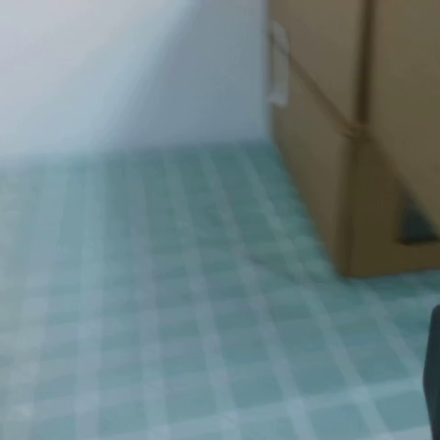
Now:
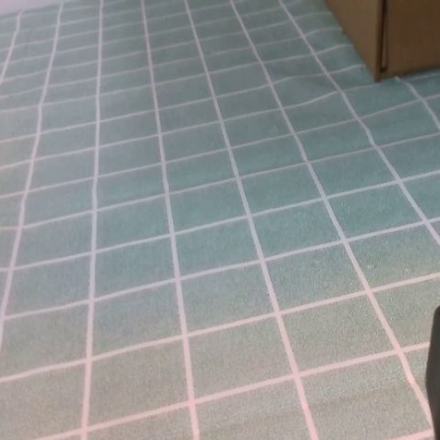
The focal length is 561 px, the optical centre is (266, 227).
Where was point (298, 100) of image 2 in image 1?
[272, 291]
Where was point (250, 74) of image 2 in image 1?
[232, 259]
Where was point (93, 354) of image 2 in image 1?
out of view
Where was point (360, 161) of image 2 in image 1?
[321, 361]
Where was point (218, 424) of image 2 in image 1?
out of view
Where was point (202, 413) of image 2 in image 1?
out of view
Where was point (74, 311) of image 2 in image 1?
out of view
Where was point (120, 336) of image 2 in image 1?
out of view
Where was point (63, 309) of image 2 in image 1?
out of view
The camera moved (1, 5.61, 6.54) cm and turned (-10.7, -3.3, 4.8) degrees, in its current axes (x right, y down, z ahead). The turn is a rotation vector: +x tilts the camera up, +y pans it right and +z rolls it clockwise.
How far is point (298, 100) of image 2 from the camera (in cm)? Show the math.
Same point in image 1: (272, 291)
Lens distortion: small
Without the rotation = (272, 291) rotated by (10.7, 3.3, -4.8) degrees = (305, 184)
Parallax in y = 184 − 100 = 84 px
Pixels from centre = 184 − 227 = -43 px
Depth = (focal length × move down − pixels from centre × move ahead) ÷ parallax = (561 × 5.61 − (-43) × 6.54) ÷ 84 = (3147.21 − (-281.22)) ÷ 84 = 3428.43 ÷ 84 = 40.8 cm
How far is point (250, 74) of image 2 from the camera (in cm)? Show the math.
Same point in image 1: (232, 259)
Lens distortion: small
Without the rotation = (232, 259) rotated by (10.7, 3.3, -4.8) degrees = (263, 155)
Parallax in y = 155 − 74 = 81 px
Pixels from centre = 155 − 227 = -72 px
Depth = (focal length × move down − pixels from centre × move ahead) ÷ parallax = (561 × 5.61 − (-72) × 6.54) ÷ 81 = (3147.21 − (-470.88)) ÷ 81 = 3618.09 ÷ 81 = 44.7 cm
